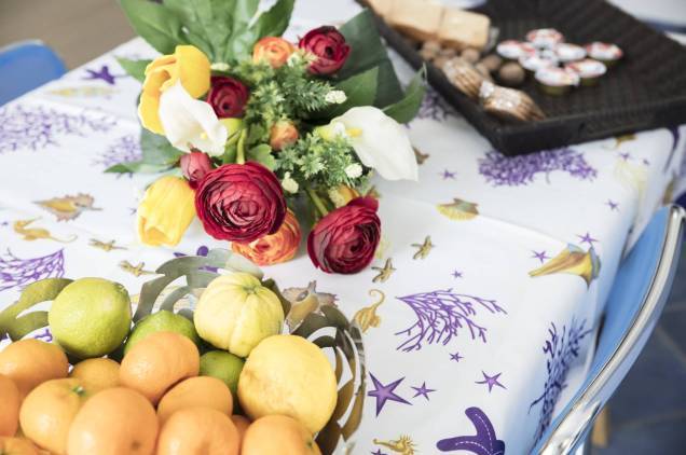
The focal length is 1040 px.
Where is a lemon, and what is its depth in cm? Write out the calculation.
Pixel: (288, 382)
Edge pixels: (245, 363), (335, 401)
Apparent size = √((335 − 245)² + (401 − 363)²) = 98 px
True size ≈ 6.8 cm
Distance from the camera = focal length × true size ÷ apparent size = 1040 × 6.8 ÷ 98 = 72.2 cm
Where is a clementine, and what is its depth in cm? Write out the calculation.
Pixel: (159, 363)
Edge pixels: (120, 383), (195, 346)
Apparent size = √((195 − 120)² + (383 − 346)²) = 84 px
True size ≈ 5.7 cm
Distance from the camera = focal length × true size ÷ apparent size = 1040 × 5.7 ÷ 84 = 70.6 cm
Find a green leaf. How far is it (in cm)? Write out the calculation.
Pixel: (370, 57)
Edge pixels: (352, 18), (390, 104)
Apparent size = √((390 − 352)² + (104 − 18)²) = 94 px
True size ≈ 10.4 cm
Distance from the camera = focal length × true size ÷ apparent size = 1040 × 10.4 ÷ 94 = 115.1 cm
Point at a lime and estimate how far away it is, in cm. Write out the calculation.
Pixel: (91, 317)
Edge pixels: (56, 340), (127, 292)
Apparent size = √((127 − 56)² + (340 − 292)²) = 86 px
True size ≈ 6.4 cm
Distance from the camera = focal length × true size ÷ apparent size = 1040 × 6.4 ÷ 86 = 77.4 cm
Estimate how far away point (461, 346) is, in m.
0.92
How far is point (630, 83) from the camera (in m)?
1.36
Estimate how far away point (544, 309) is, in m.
0.96
